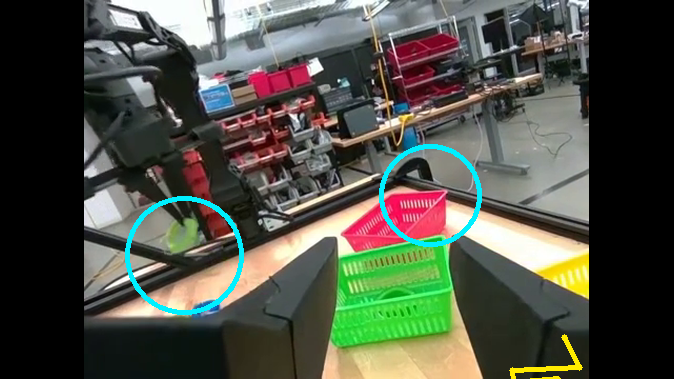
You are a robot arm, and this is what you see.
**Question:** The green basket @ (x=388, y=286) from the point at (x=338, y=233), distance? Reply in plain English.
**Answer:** About 9.8 inches apart.

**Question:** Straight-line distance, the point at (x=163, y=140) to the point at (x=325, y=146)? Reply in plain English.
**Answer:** It comes to 78.8 inches.

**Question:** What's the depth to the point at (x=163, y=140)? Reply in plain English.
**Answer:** Roughly 14.4 inches from the viewpoint.

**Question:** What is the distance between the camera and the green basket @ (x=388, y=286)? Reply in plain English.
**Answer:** 16.9 inches or so.

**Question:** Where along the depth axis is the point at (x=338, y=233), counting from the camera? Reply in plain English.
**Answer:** Somewhere near 26.3 inches.

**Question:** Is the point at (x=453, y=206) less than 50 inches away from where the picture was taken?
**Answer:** yes

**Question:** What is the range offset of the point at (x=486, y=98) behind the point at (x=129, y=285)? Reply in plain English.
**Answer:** 73.2 inches more distance.

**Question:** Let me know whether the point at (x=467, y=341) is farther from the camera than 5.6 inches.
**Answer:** yes

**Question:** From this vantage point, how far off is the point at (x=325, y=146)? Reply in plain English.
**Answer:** Around 92.5 inches.

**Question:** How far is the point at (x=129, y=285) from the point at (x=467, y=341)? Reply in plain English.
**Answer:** Straight line: 27.4 inches.

